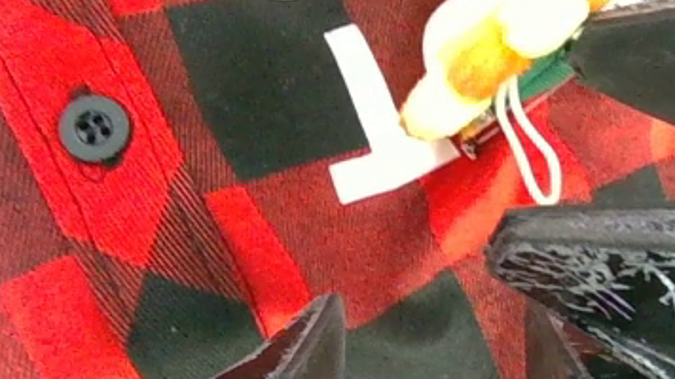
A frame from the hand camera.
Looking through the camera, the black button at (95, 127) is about 13.5 cm away.
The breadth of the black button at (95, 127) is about 1.2 cm.
